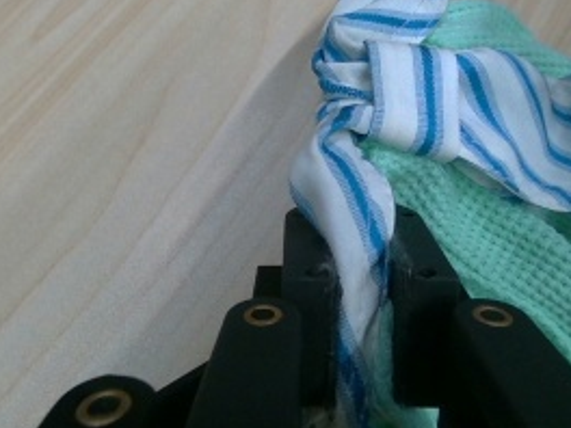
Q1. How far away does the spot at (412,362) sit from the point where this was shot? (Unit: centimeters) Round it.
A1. It's about 7 cm away.

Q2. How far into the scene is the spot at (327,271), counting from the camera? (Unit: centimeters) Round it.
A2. About 8 cm from the camera.

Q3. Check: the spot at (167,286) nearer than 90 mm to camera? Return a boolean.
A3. False

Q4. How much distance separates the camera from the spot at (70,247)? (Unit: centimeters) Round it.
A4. 14 cm from the camera.

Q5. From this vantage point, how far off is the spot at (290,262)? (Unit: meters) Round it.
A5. The spot at (290,262) sits about 0.08 m away.

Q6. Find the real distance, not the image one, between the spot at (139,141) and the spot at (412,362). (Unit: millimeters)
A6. My estimate is 109 mm.

